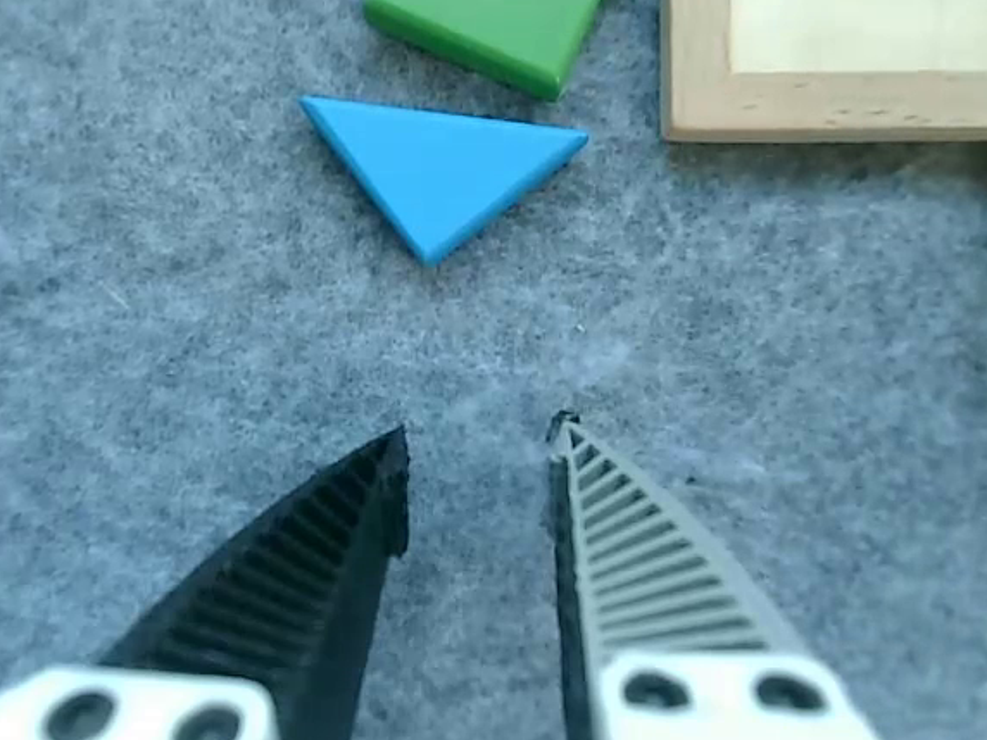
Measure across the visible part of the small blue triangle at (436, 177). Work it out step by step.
Actual size: about 2.4 cm
Endpoints: (426, 263), (445, 112)
Size in pixels = sqrt((445 - 426)^2 + (263 - 112)^2) = 152 px
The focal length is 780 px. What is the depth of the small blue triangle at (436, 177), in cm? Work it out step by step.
Depth = focal length * actual size / size in pixels = 780 * 2.4 / 152 = 12.3 cm
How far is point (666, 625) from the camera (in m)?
0.08
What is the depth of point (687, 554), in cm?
9.1
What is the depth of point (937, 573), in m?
0.12
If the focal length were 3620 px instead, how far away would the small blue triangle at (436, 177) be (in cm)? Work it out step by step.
Depth = focal length * actual size / size in pixels = 3620 * 2.4 / 152 = 57.2 cm
